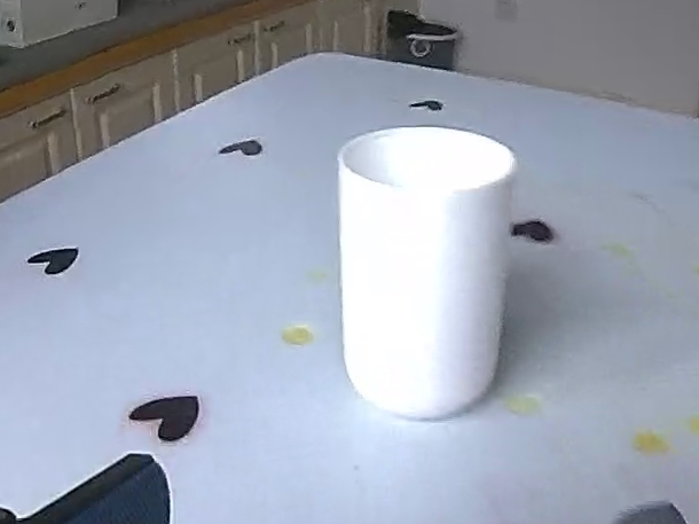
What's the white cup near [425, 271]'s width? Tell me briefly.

The estimated width of the white cup near [425, 271] is 2.4 inches.

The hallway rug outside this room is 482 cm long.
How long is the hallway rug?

482 cm.

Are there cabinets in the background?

Yes, along the left.

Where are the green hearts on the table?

The hearts are black, not green.

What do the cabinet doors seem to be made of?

Wood, it seems.

